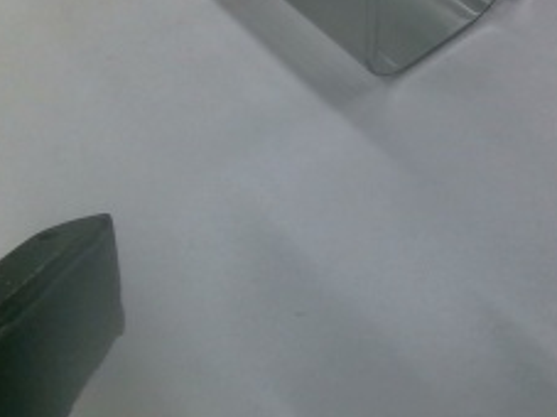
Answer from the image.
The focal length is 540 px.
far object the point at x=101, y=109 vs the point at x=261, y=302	the point at x=101, y=109
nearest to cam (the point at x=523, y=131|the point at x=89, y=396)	the point at x=89, y=396
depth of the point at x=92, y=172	6.4 inches
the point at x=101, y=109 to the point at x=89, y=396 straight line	3.5 inches
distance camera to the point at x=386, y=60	6.2 inches
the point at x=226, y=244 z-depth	5.8 inches
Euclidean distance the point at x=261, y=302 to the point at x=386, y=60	3.2 inches
